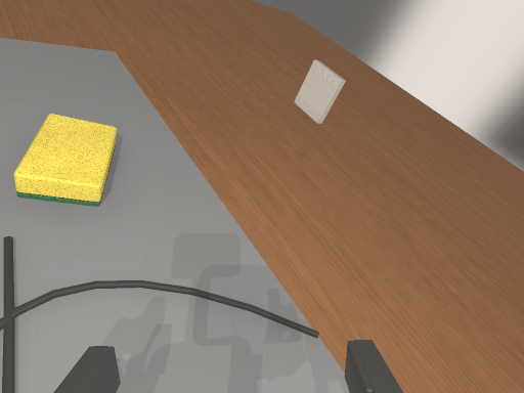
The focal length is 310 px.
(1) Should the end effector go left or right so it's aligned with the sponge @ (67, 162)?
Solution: Left for the sponge @ (67, 162).
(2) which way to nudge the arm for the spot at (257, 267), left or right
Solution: Right, judging by the image.
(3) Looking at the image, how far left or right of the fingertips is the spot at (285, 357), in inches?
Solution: 1.3 in right, more or less.
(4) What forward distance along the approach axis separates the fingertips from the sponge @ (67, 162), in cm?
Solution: About 21.0 cm, forward only.
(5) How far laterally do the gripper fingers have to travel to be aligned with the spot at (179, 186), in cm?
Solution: Probably 8.3 cm left.
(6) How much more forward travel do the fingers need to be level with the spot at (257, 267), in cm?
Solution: Around 20.2 cm to go.
